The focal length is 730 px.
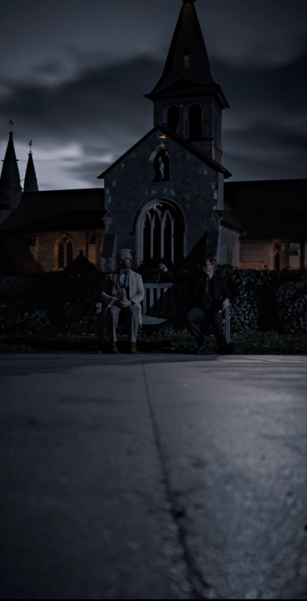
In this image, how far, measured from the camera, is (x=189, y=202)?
1399 inches

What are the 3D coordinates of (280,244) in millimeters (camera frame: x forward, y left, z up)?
(43250, -7544, 3335)

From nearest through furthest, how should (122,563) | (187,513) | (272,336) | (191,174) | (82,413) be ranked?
(122,563) → (187,513) → (82,413) → (272,336) → (191,174)

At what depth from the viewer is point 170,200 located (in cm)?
3562

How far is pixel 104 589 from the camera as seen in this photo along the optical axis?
8.16 feet

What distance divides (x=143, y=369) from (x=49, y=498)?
3.96 metres

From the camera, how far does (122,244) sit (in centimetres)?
3628

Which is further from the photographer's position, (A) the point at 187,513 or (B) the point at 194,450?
(B) the point at 194,450

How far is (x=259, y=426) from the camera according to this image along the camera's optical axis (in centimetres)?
459

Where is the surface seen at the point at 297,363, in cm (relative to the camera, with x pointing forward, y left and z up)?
(825, -163, -71)

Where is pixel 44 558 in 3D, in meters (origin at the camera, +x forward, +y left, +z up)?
(2.71, 0.40, -0.95)

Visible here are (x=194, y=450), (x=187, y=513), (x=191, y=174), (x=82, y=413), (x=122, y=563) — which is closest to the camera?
(x=122, y=563)

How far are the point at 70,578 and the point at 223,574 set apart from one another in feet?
1.84

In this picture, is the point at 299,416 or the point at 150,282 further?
the point at 150,282

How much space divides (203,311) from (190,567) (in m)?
8.42

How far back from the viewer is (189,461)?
12.6 ft

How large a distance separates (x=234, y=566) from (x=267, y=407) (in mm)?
2444

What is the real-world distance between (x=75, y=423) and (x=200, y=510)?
4.92 feet

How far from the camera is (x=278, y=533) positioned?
3.08m

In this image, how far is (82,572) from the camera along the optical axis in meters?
2.61

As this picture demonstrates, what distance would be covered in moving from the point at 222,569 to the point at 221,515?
1.63ft

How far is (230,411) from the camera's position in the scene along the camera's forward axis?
4969 millimetres

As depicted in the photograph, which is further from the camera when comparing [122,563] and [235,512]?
[235,512]
